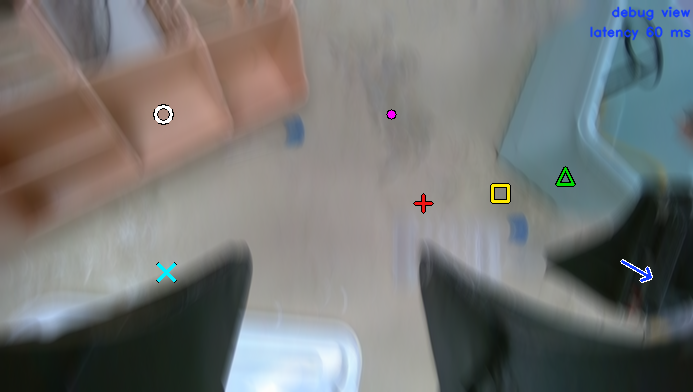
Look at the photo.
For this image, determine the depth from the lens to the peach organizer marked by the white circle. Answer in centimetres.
29.2

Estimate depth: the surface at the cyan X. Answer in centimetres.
30.5

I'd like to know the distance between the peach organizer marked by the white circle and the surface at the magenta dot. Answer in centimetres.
24.6

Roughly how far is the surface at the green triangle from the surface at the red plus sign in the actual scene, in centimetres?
18.0

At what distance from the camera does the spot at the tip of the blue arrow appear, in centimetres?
24.1

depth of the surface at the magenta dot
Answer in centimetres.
42.4

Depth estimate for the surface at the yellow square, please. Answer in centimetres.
48.9

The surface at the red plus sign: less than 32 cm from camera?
No

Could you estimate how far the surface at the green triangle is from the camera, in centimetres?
43.2

